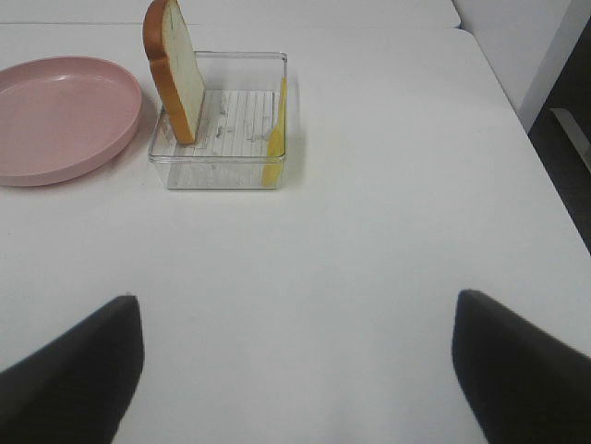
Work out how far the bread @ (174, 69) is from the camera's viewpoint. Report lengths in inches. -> 17.8
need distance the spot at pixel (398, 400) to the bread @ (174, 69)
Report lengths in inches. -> 13.9
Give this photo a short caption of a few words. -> Slice of bread in a clear holder
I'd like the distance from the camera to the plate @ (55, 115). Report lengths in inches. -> 20.9
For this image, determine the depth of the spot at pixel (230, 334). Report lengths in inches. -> 14.4
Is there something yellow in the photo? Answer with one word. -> yes
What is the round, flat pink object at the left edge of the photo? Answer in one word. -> plate
